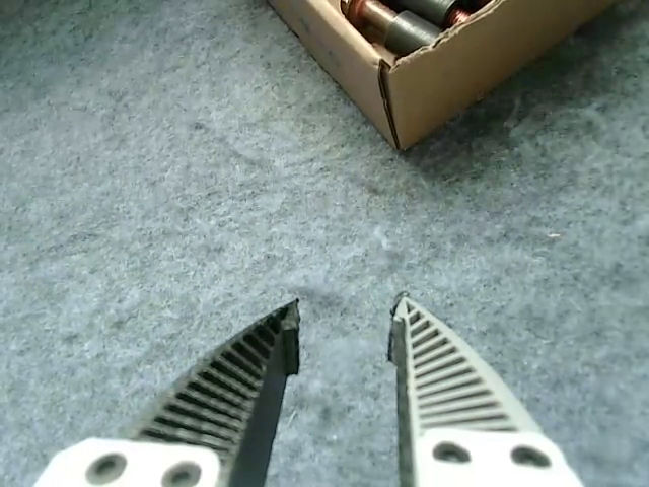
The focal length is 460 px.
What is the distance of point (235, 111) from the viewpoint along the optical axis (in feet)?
0.73

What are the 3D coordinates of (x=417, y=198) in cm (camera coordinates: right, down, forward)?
(3.6, -1.8, 17.8)

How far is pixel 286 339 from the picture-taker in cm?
12.0

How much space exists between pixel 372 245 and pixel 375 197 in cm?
2.0

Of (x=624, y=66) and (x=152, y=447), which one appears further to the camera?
(x=624, y=66)

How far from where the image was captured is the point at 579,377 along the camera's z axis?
0.466 ft

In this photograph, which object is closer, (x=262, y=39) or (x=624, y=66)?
(x=624, y=66)

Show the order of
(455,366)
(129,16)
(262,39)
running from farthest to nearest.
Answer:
(129,16) > (262,39) > (455,366)

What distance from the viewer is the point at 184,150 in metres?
0.22

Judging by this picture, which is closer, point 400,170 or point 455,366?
point 455,366

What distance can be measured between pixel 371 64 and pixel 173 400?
0.11 metres

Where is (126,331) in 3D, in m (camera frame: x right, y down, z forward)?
(-0.084, 0.037, 0.194)

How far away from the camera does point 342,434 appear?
0.15 meters

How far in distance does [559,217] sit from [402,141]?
63 millimetres

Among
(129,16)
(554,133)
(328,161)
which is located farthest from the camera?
(129,16)

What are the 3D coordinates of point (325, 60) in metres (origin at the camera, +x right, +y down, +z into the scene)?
(0.000, -0.080, 0.200)

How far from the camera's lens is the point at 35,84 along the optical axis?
0.903ft

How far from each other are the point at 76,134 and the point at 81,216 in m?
0.05

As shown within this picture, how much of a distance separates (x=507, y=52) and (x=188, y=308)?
0.16 metres

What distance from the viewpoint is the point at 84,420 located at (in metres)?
0.18

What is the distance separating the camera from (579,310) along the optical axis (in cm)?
14.9

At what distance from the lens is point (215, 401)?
0.304ft

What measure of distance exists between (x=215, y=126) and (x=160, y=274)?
76mm
